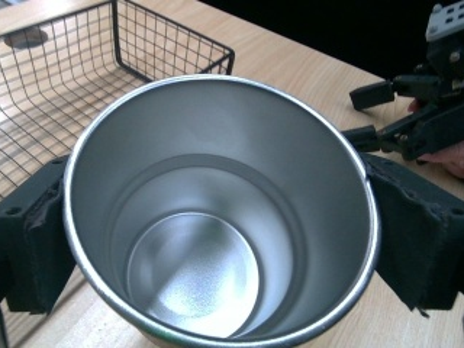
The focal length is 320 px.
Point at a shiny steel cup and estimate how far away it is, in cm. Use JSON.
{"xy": [221, 215], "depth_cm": 12.8}
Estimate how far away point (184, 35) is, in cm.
42.2
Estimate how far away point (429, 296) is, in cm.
6.9
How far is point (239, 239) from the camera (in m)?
0.125
